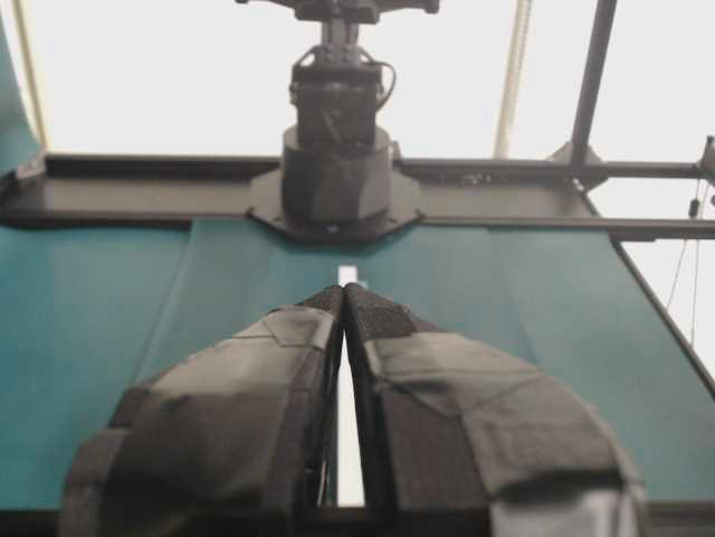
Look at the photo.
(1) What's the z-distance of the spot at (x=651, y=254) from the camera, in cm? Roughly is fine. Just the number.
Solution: 78
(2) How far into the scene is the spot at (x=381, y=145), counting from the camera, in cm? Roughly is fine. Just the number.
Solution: 77
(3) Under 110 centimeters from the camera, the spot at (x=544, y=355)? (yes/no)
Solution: yes
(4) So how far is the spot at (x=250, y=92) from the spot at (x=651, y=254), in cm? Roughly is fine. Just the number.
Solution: 87
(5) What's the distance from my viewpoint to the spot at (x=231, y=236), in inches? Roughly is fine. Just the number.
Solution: 31
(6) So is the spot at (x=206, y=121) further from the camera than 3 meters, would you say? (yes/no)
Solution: no
